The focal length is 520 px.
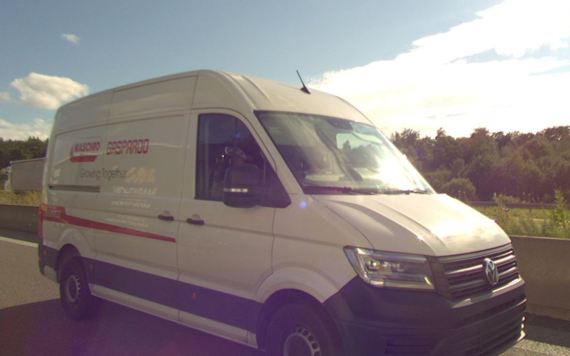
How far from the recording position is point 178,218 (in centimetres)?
454

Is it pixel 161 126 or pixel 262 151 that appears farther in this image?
pixel 262 151

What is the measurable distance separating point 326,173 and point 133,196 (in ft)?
6.50

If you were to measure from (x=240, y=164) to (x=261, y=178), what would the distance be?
11.8 inches

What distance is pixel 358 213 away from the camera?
460 centimetres

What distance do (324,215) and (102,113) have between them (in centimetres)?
292

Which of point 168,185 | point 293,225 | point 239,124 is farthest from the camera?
point 239,124

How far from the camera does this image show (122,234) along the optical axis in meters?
5.19

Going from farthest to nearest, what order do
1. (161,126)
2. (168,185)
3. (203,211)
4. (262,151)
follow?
1. (262,151)
2. (161,126)
3. (168,185)
4. (203,211)

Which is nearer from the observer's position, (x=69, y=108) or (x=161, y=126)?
(x=161, y=126)

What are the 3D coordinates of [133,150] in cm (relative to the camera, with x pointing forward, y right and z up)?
(543, -152, 27)

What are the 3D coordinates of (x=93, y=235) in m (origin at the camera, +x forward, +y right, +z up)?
(5.66, -1.98, -0.58)

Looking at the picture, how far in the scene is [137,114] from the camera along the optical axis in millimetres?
5274

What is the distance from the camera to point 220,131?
5.22 m

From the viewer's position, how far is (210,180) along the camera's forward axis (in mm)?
4548

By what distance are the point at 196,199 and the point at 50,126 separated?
349 cm

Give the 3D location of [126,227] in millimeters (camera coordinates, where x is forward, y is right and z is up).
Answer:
(5154, -1499, -462)

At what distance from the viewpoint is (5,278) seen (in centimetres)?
939

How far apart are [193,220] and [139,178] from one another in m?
1.25

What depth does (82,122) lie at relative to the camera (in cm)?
613

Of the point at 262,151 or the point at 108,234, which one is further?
the point at 262,151

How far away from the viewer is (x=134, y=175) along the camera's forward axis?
5484mm

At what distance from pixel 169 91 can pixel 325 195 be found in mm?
1961
